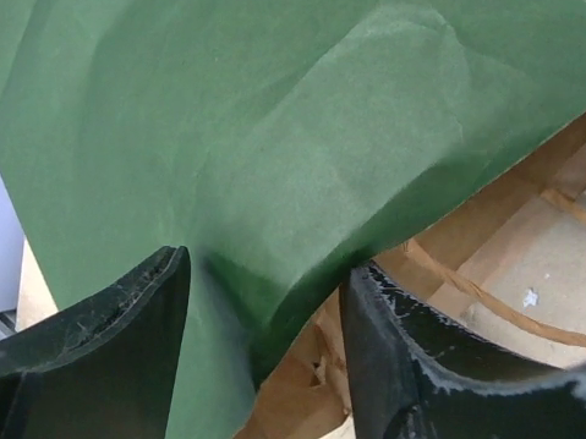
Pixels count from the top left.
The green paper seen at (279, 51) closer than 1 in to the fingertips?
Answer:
No
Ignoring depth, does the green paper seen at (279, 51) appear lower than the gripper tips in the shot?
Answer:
No
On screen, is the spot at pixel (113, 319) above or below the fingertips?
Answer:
Below
